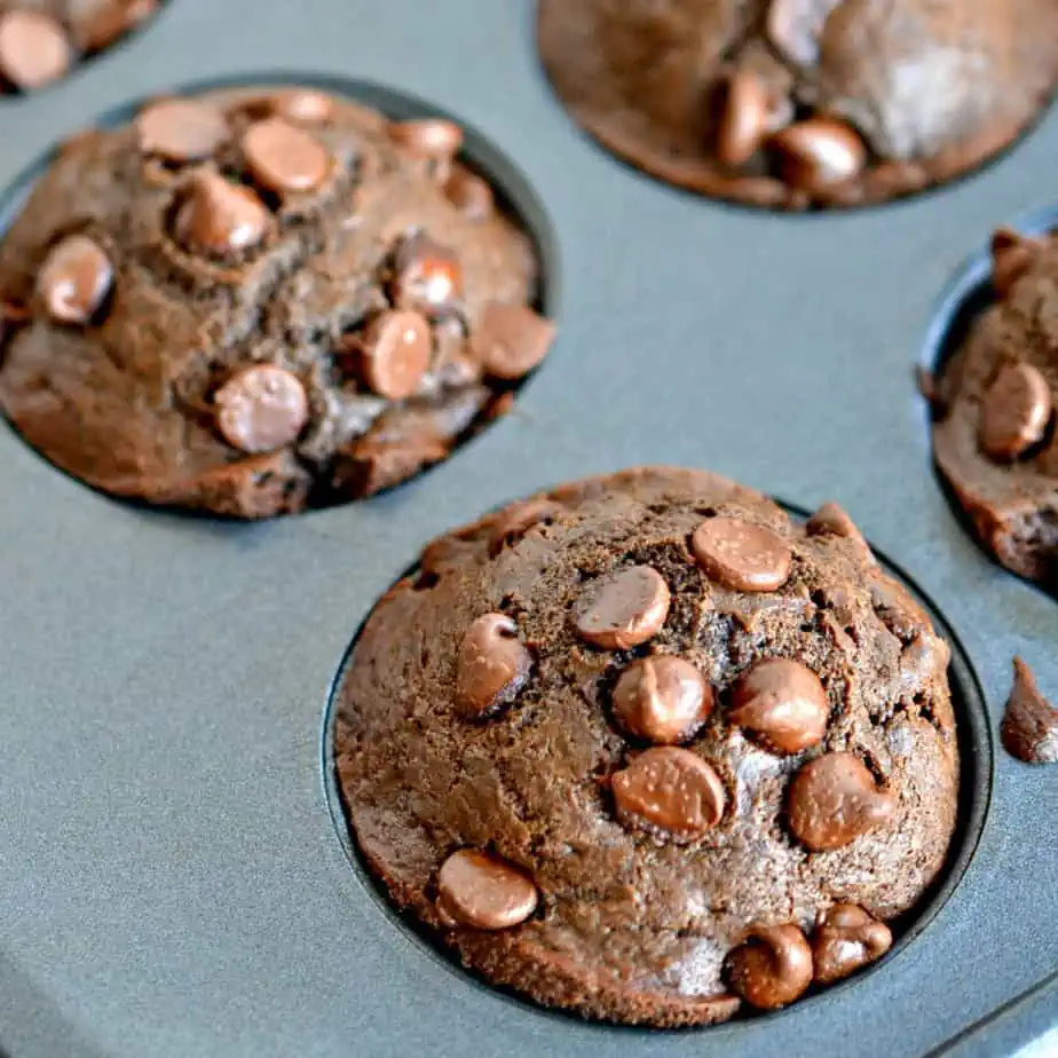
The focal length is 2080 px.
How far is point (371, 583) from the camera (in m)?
0.250
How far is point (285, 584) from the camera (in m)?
0.250
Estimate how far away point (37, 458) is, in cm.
25.9
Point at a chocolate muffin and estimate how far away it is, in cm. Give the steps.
Pixel: (650, 748)
Opposite edges: (339, 716), (957, 780)
Span in the image = sqrt((957 - 339)^2 + (780 - 716)^2) = 621 px
Real span: about 6.5 cm
Distance from the camera = focal length * real span / span in the image = 2080 * 6.5 / 621 = 21.8 cm
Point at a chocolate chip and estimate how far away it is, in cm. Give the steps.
Pixel: (669, 794)
Opposite edges: (612, 784), (724, 803)
Span in the image = sqrt((724 - 612)^2 + (803 - 784)^2) = 114 px
Real span: about 1.2 cm
Distance from the camera = focal length * real span / span in the image = 2080 * 1.2 / 114 = 21.9 cm
